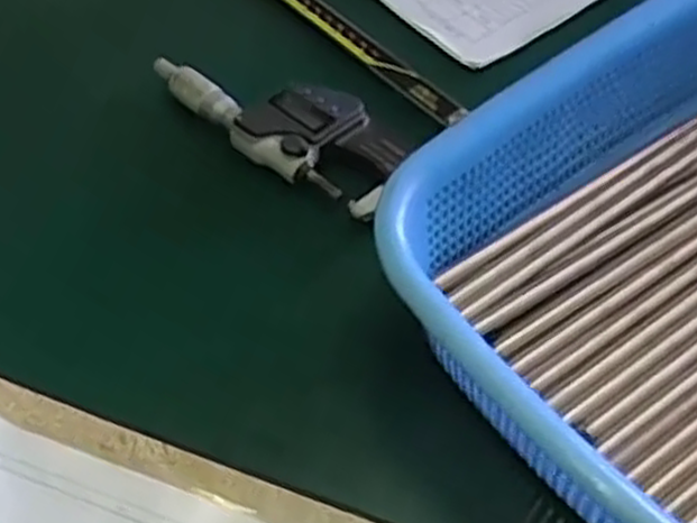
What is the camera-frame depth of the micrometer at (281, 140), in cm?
44.6
